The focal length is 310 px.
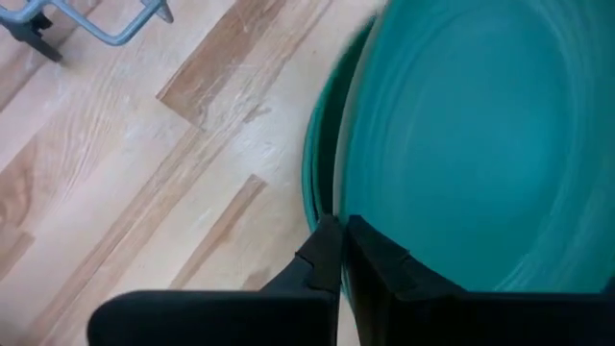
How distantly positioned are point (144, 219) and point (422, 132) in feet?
0.641

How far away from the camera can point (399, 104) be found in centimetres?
15.3

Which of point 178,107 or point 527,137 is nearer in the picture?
point 527,137

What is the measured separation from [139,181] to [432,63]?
8.10 inches

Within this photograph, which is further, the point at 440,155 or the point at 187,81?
the point at 187,81

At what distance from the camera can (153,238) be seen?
8.78 inches

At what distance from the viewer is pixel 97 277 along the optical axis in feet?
0.702

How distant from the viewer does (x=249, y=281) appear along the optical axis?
236 millimetres

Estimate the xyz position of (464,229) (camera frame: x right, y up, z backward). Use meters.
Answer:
(0.088, -0.031, -0.178)

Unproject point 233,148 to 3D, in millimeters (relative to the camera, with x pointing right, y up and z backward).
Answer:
(-59, 21, -238)

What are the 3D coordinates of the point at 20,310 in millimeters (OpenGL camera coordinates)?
(-191, -89, -203)

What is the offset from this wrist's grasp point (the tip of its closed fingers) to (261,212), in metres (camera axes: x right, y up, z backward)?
(-0.048, -0.009, -0.131)

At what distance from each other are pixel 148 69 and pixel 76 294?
0.165 meters

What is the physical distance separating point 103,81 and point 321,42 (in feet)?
0.547

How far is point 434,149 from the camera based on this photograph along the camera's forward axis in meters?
0.167

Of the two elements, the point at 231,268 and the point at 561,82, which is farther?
the point at 231,268

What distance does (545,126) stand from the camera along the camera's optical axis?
7.41 inches

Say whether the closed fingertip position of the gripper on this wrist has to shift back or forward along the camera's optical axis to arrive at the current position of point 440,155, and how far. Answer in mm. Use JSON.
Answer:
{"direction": "forward", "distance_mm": 59}

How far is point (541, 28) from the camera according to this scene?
0.172 metres

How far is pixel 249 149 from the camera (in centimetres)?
24.0

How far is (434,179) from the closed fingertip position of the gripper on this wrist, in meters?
0.084

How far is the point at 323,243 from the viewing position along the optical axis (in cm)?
8.0

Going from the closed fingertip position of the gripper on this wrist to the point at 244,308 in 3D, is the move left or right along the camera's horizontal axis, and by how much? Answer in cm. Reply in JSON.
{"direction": "left", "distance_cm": 1.7}

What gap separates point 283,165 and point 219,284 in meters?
0.101

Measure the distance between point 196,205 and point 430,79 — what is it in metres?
0.177
